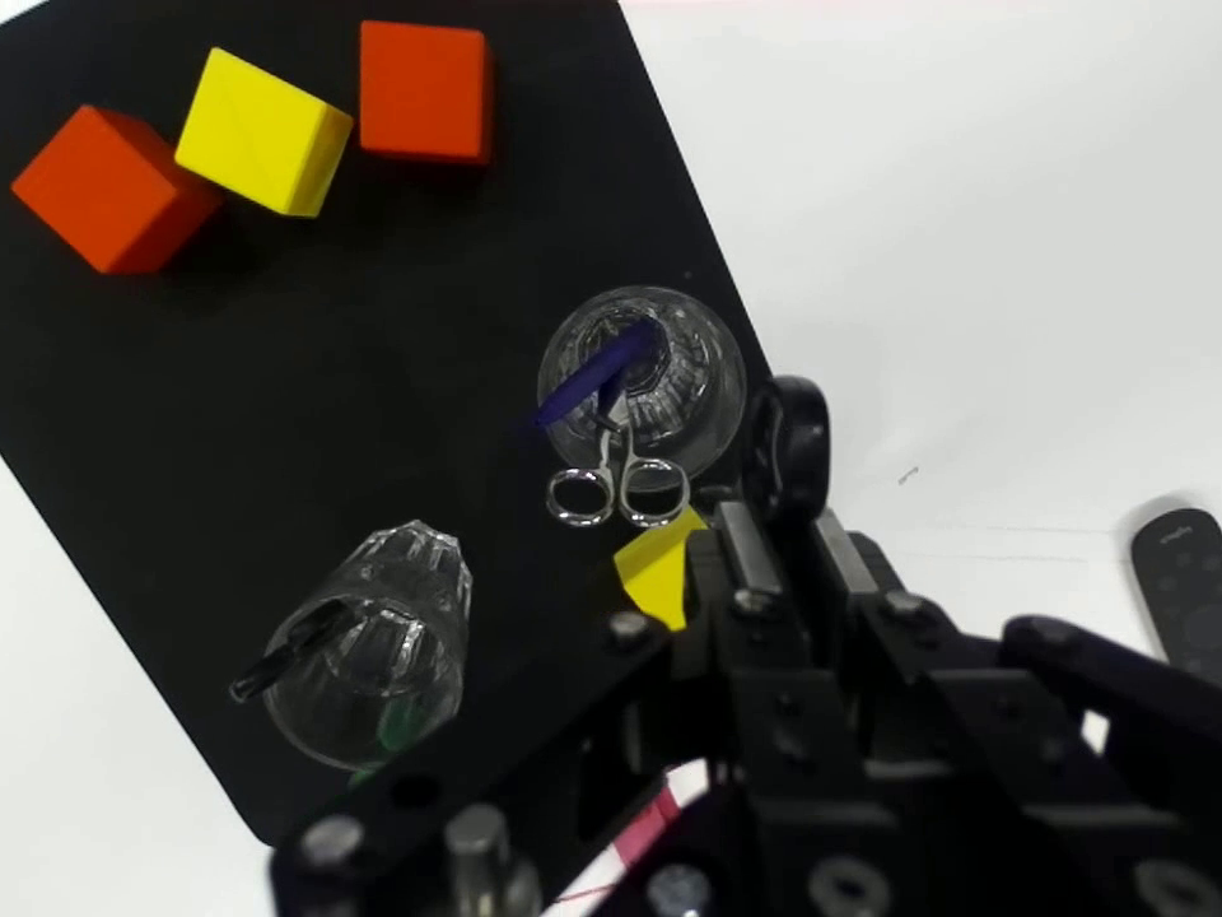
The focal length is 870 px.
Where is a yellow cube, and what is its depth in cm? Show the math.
Pixel: (266, 135)
Edges: (235, 192), (288, 83)
Size in the image = sqrt((288 - 235)**2 + (192 - 83)**2) = 121 px
Real size ~ 5.0 cm
Depth = focal length * real size / size in the image = 870 * 5.0 / 121 = 36.0 cm
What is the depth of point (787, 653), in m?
0.113
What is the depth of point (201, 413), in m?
0.439
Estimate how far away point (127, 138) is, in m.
0.365
